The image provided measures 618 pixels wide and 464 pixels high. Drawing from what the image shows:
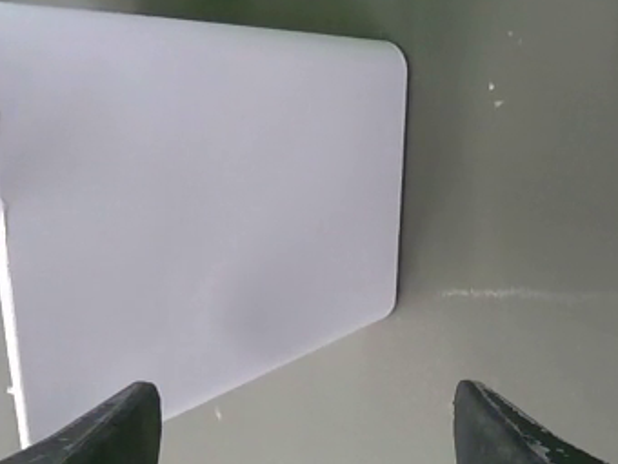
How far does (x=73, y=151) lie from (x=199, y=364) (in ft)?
0.19

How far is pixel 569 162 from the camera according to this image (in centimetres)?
19.6

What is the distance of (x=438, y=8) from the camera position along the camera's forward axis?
0.708 ft

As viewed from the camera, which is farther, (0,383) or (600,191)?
(0,383)

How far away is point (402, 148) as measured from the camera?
0.758 ft

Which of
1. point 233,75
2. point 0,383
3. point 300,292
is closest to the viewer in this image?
point 233,75

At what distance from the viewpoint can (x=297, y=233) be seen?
0.19m

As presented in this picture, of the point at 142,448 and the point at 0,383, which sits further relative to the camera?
the point at 0,383

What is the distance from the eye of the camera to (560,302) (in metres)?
0.20

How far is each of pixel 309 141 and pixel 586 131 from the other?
7.4cm

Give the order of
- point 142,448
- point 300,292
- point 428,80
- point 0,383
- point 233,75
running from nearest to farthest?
point 142,448 < point 233,75 < point 300,292 < point 428,80 < point 0,383

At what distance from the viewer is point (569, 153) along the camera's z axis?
19.6 centimetres

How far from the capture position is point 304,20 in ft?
0.82

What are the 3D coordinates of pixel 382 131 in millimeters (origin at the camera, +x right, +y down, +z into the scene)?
(23, -31, 224)

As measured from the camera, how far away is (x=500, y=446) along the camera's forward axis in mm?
108

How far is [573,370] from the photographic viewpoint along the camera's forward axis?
0.668ft

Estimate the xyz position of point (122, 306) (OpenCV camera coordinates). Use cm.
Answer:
(-3.9, 1.6, 15.0)

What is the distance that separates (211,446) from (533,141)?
20.9 centimetres

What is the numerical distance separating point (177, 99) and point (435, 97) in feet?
0.30

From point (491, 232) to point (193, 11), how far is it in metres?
0.15

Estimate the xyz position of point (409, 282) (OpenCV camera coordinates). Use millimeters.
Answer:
(34, 17, 238)

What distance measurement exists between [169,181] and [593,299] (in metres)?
0.12

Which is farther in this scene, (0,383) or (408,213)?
(0,383)
